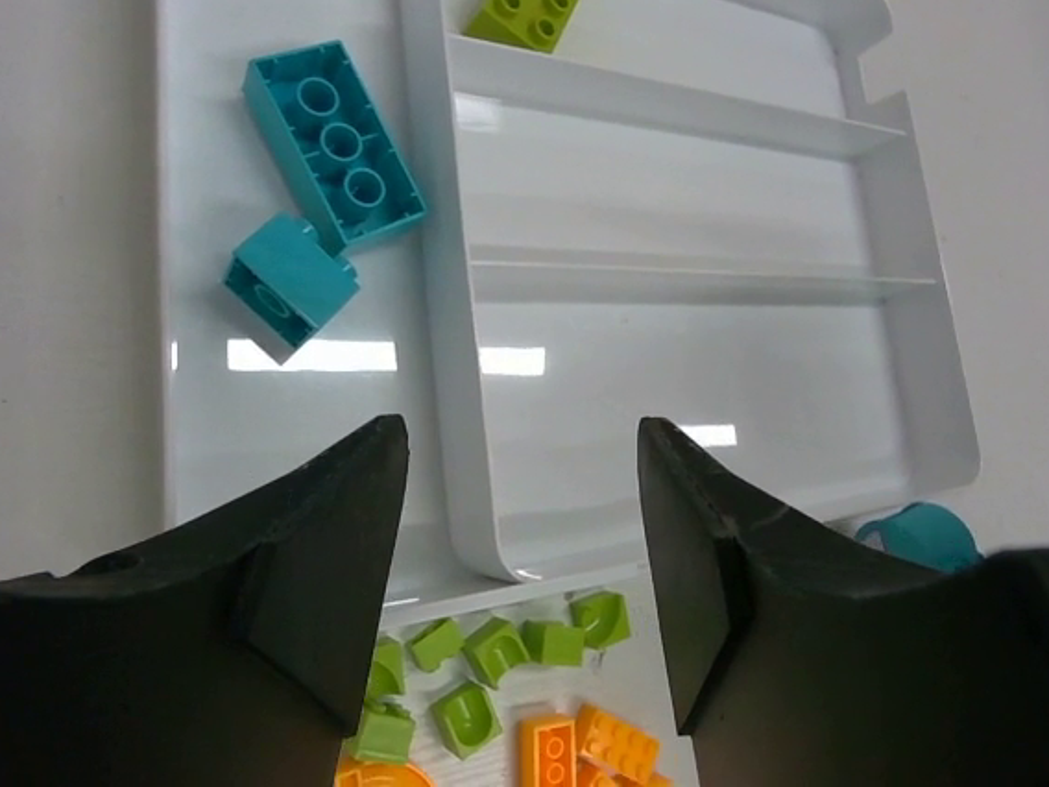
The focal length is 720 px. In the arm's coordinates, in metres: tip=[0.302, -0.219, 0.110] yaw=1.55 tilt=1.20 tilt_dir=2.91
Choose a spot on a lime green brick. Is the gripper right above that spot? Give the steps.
Lime green brick: pixel (553, 643)
Going straight down, the gripper lands at: (389, 475)
Error right in the picture ≈ 0.056 m
Error up in the picture ≈ -0.055 m
Picture right, in the arm's axes = (cos(yaw), sin(yaw)) = (cos(1.55), sin(1.55)) = (0.021, 1.000)
Picture up, in the arm's axes = (-sin(yaw), cos(yaw)) = (-1.000, 0.021)
Move = error right · picture right + error up · picture up = 0.056 · (0.021, 1.000) + (-0.055) · (-1.000, 0.021) = (0.056, 0.055) m
Goal = tip + move = (0.302, -0.219) + (0.056, 0.055) = (0.358, -0.164) m
Length of the move = √(0.056² + 0.055²) = 0.078 m
Lined up (within 0.02 m)? 0.078 ≥ 0.02, so no
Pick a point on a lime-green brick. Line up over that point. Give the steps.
Lime-green brick: pixel (529, 6)
Going straight down, the gripper lands at: (389, 475)
Error right in the picture ≈ 0.036 m
Error up in the picture ≈ 0.177 m
Picture right, in the arm's axes = (cos(yaw), sin(yaw)) = (cos(1.55), sin(1.55)) = (0.021, 1.000)
Picture up, in the arm's axes = (-sin(yaw), cos(yaw)) = (-1.000, 0.021)
Move = error right · picture right + error up · picture up = 0.036 · (0.021, 1.000) + 0.177 · (-1.000, 0.021) = (-0.176, 0.040) m
Goal = tip + move = (0.302, -0.219) + (-0.176, 0.040) = (0.126, -0.179) m
Length of the move = √((-0.176)² + 0.040²) = 0.180 m
Lined up already (within 0.02 m)? 0.180 ≥ 0.02, so no
